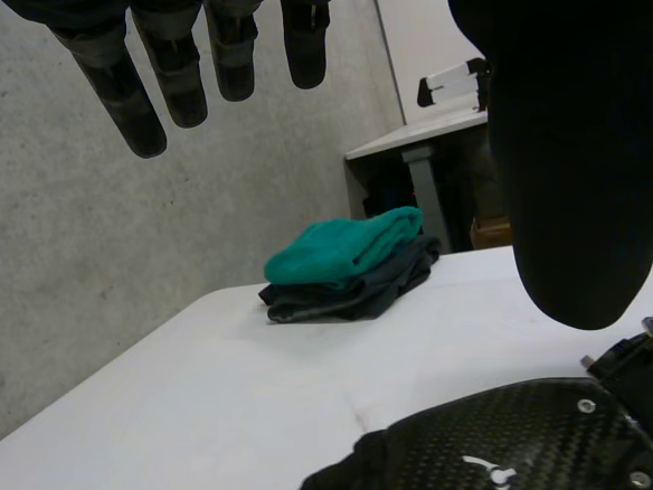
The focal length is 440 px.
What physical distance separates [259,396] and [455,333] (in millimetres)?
226

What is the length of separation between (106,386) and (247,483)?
0.377 meters

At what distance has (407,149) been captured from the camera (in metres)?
1.703

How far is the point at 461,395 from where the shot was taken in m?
0.385

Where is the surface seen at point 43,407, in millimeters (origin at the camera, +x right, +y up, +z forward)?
(-412, -237, 621)

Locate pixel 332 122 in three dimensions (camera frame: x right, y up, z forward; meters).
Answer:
(0.023, 0.482, 1.740)

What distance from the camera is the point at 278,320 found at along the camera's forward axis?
2.141ft

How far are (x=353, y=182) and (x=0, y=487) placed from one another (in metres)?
1.563

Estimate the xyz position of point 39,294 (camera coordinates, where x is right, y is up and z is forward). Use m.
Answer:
(-0.430, -0.075, 0.645)

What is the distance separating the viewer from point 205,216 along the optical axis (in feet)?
3.281

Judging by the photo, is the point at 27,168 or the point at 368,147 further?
the point at 368,147

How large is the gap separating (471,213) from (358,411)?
1.870 metres

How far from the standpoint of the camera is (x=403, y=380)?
1.409 feet

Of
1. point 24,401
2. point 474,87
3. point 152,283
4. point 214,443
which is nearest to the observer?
point 214,443

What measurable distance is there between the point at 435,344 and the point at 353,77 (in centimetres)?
179.9

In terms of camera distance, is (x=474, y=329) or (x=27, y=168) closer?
(x=474, y=329)

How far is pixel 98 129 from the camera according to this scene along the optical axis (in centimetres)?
78.2

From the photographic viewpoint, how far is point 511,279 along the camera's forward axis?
0.572m

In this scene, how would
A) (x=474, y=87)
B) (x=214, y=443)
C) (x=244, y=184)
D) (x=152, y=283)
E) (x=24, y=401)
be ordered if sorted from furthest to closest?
(x=474, y=87)
(x=244, y=184)
(x=152, y=283)
(x=24, y=401)
(x=214, y=443)

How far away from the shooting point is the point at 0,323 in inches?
23.29

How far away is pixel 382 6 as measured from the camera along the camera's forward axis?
2.490 metres

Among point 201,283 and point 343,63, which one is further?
point 343,63

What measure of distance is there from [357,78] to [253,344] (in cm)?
176.0
